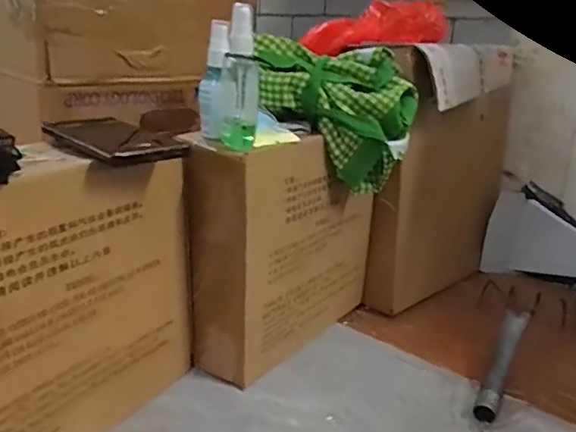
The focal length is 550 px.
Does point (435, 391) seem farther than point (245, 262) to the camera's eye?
Yes

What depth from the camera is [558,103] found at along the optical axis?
952 millimetres

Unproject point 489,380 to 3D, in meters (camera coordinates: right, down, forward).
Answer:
(0.228, 0.186, 0.622)

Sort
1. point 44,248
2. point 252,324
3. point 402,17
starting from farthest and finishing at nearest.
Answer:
point 402,17 → point 252,324 → point 44,248

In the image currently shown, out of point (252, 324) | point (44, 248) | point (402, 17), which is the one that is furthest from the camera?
point (402, 17)

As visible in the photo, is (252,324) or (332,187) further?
(332,187)

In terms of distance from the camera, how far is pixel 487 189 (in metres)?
0.95

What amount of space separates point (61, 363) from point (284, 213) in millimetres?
269

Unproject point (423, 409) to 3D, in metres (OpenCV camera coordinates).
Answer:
(0.149, 0.213, 0.605)

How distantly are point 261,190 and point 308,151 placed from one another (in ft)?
0.30

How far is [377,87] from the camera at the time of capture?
637 mm

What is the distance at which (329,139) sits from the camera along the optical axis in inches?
25.13

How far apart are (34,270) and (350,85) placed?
15.75 inches

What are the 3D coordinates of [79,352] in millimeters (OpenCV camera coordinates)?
(-194, 127, 511)

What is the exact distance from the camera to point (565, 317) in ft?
2.75

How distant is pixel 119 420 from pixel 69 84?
0.41m

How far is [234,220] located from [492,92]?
0.54 m

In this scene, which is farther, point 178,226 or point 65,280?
point 178,226

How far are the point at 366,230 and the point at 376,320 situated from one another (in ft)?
0.46

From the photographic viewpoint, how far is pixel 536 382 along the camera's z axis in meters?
0.67

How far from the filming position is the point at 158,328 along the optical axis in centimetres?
59.4

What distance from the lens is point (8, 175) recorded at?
0.41 m

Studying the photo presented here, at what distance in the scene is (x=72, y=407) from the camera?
51.2 centimetres
